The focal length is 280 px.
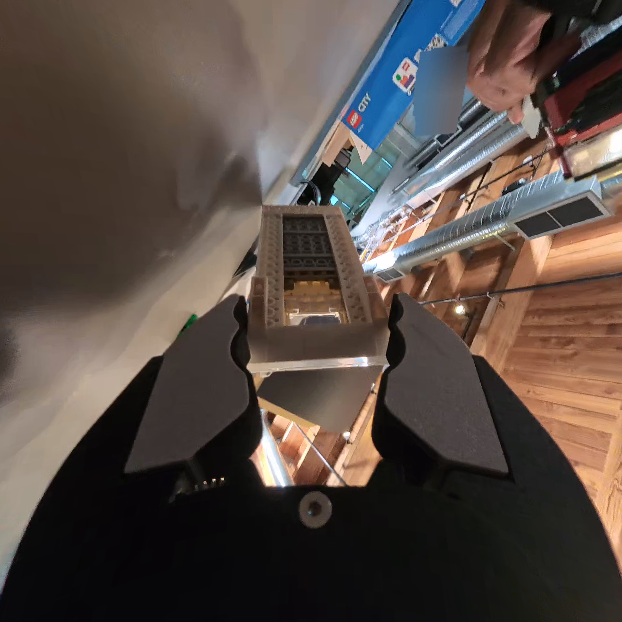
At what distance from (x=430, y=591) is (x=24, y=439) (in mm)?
107

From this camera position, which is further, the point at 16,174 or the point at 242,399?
the point at 242,399

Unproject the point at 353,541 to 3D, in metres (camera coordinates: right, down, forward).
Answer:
(0.007, 0.038, 0.045)

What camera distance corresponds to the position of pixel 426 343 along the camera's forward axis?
93 millimetres

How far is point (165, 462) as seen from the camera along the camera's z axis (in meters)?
0.062

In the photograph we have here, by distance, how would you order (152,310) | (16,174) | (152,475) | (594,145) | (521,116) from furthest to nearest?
1. (521,116)
2. (594,145)
3. (152,310)
4. (152,475)
5. (16,174)

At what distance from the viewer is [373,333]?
13.1 cm

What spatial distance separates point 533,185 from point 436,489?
11.904ft

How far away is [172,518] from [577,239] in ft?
13.599

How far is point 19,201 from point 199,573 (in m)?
0.057

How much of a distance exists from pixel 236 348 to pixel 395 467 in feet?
0.196

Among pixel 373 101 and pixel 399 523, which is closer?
pixel 399 523

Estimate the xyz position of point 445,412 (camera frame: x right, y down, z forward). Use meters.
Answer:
(0.034, 0.026, 0.070)

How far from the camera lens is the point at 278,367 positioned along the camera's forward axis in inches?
5.11

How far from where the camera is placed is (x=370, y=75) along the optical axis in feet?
1.370

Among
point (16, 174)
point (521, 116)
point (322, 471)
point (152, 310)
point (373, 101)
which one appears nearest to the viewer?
point (16, 174)

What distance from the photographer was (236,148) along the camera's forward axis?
0.099 meters

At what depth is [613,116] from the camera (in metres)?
0.134

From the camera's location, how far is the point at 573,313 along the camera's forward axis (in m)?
2.575

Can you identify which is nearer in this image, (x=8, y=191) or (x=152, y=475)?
(x=8, y=191)

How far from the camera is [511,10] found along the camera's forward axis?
0.136 meters

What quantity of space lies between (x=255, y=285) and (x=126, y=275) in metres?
0.063

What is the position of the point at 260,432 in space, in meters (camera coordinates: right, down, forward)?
(-0.014, 0.034, 0.078)
